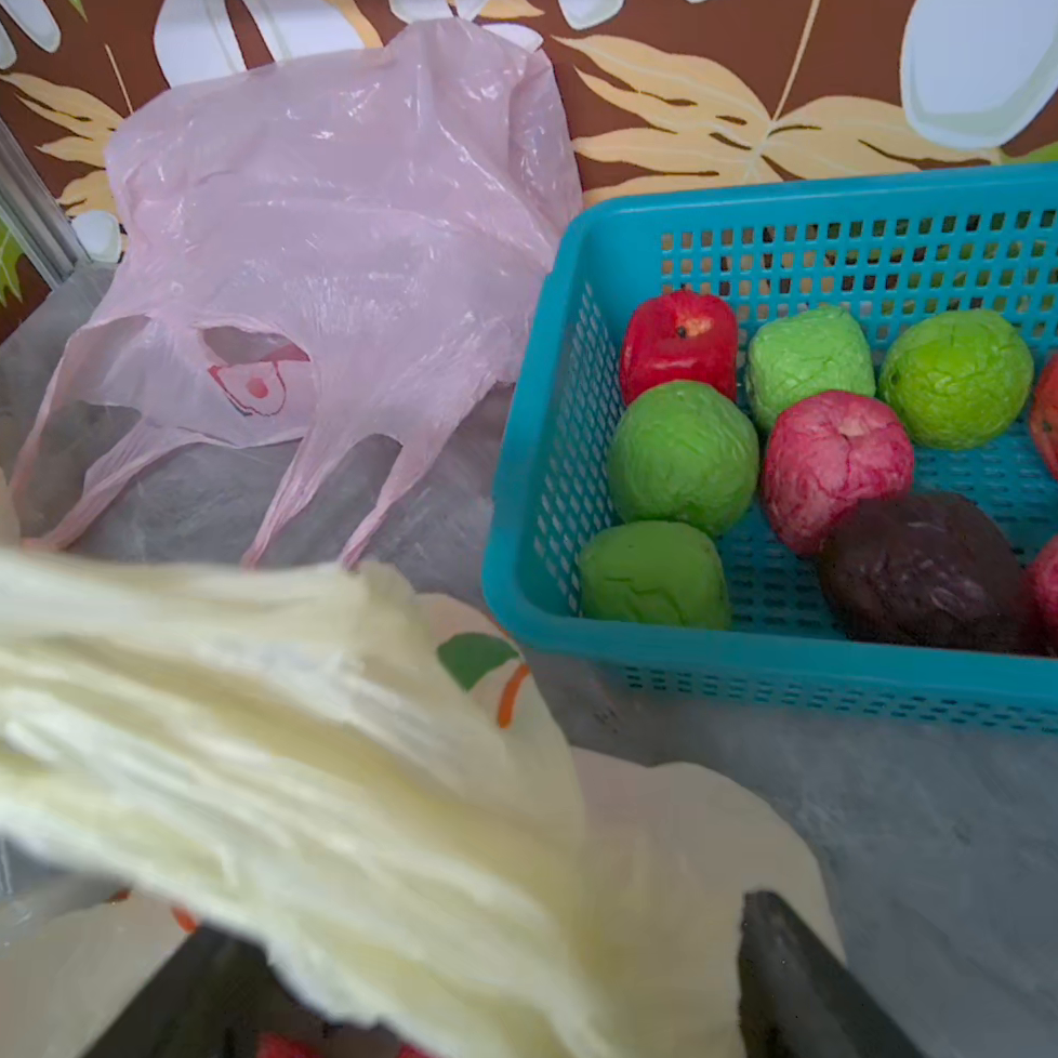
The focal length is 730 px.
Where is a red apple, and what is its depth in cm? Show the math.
Pixel: (683, 326)
Edges: (622, 347), (737, 344)
Size in pixels = sqrt((737 - 622)^2 + (347 - 344)^2) = 115 px
Real size: about 5.8 cm
Distance from the camera = focal length * real size / size in pixels = 730 * 5.8 / 115 = 36.8 cm
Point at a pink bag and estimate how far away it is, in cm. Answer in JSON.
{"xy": [351, 200], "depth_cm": 42.5}
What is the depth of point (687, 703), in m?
0.34
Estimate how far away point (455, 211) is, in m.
0.41
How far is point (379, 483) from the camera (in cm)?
46.2
